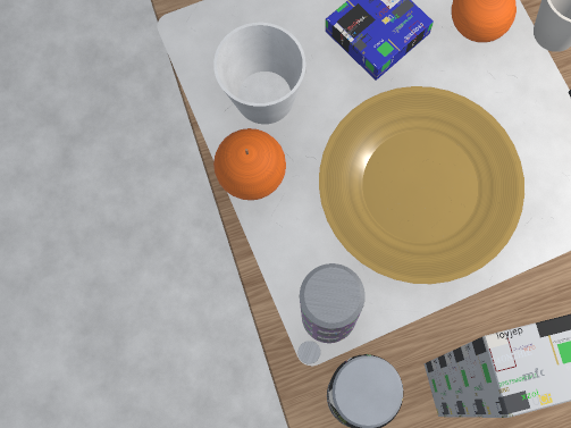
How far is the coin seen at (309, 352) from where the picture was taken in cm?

about 71.7 centimetres

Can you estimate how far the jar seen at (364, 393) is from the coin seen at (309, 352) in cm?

about 14.3 centimetres

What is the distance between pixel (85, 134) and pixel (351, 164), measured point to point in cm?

about 82.2 centimetres

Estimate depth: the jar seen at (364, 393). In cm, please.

about 58.0 centimetres

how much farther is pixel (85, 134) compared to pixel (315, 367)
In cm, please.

about 72.9 centimetres

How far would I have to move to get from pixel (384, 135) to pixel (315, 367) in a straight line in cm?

about 24.5 centimetres

